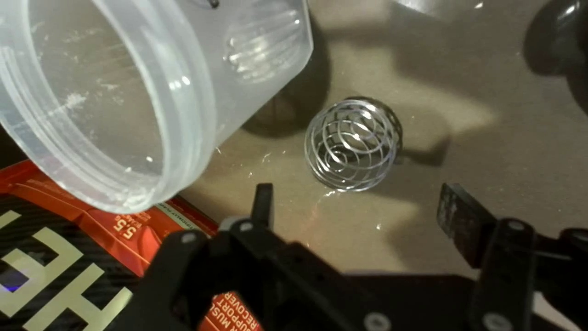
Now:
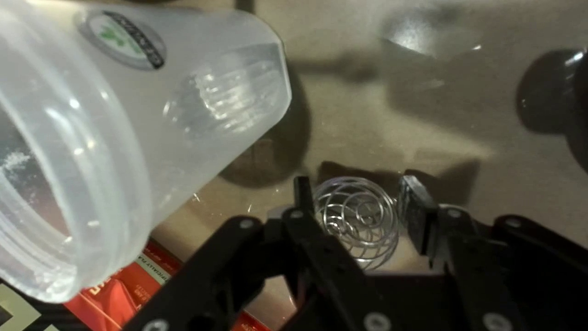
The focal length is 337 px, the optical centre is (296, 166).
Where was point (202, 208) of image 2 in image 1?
[223, 160]
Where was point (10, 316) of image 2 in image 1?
[56, 254]
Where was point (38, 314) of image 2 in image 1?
[81, 254]
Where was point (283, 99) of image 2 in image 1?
[306, 49]
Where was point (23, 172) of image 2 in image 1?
[82, 112]
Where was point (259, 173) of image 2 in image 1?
[279, 124]
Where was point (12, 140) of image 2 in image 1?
[71, 82]
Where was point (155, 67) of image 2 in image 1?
[213, 6]
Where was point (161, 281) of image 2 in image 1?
[187, 228]
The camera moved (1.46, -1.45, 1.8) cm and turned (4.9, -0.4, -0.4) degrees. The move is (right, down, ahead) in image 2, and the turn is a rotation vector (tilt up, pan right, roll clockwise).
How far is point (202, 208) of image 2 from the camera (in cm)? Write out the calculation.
Same point in image 1: (223, 160)
Lens distortion: small
Corrected for the turn = (223, 160) rotated by (-4.9, 0.4, 0.4) degrees = (225, 188)
Parallax in x = 225 - 202 = 23 px
Pixels from centre = 225 - 296 = -71 px
Depth = (focal length * move right - pixels from centre * move ahead) / parallax = (337 * 1.46 - (-71) * 1.8) / 23 = (492.02 - (-127.8)) / 23 = 619.82 / 23 = 26.9 cm
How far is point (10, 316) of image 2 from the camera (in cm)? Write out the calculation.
Same point in image 1: (56, 254)
Lens distortion: small
Corrected for the turn = (56, 254) rotated by (-4.9, 0.4, 0.4) degrees = (53, 283)
Parallax in x = 53 - 10 = 43 px
Pixels from centre = 53 - 296 = -243 px
Depth = (focal length * move right - pixels from centre * move ahead) / parallax = (337 * 1.46 - (-243) * 1.8) / 43 = (492.02 - (-437.4)) / 43 = 929.42 / 43 = 21.6 cm
